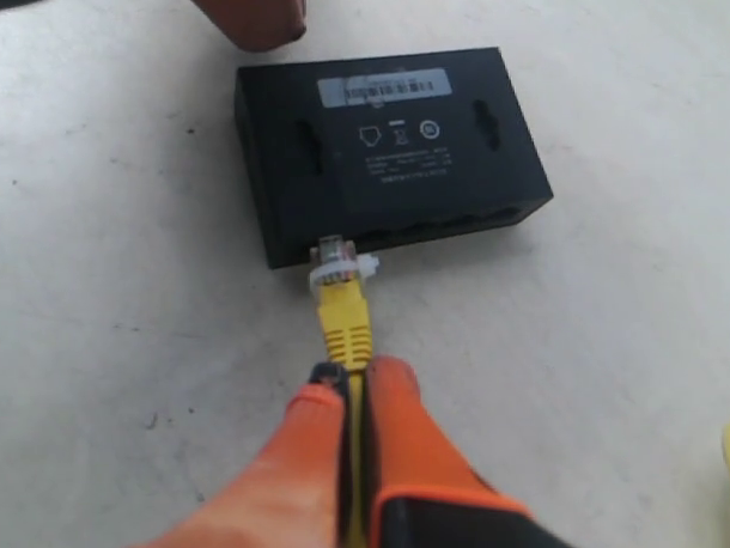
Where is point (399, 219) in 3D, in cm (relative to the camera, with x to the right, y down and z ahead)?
(0.9, -1.5, 15.6)

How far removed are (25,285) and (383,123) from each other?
0.10 m

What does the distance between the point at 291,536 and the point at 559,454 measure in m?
0.13

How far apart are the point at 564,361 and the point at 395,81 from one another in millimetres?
97

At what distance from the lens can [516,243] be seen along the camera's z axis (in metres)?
0.19

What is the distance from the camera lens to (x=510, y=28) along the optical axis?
21.6 cm

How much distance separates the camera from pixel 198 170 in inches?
6.69

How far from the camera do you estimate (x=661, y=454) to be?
0.18 meters

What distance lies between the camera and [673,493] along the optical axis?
17.5 centimetres

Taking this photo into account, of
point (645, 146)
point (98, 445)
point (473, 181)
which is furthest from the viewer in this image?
point (645, 146)

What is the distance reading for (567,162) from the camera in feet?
0.67

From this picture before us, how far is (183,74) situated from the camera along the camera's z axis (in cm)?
17.8

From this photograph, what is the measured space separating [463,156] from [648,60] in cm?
11.5

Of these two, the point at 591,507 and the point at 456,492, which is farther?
the point at 591,507

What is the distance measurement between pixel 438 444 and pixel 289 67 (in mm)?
115

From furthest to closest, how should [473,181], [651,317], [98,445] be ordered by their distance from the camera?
[651,317] → [473,181] → [98,445]

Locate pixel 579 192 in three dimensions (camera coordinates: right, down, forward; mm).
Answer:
(73, -28, 200)

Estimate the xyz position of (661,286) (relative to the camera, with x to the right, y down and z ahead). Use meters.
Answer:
(0.097, 0.004, 0.197)

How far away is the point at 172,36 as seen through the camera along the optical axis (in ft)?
0.60

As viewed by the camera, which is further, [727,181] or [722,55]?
[722,55]

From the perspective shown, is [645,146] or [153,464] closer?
[153,464]

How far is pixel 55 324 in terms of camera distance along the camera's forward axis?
0.15 metres
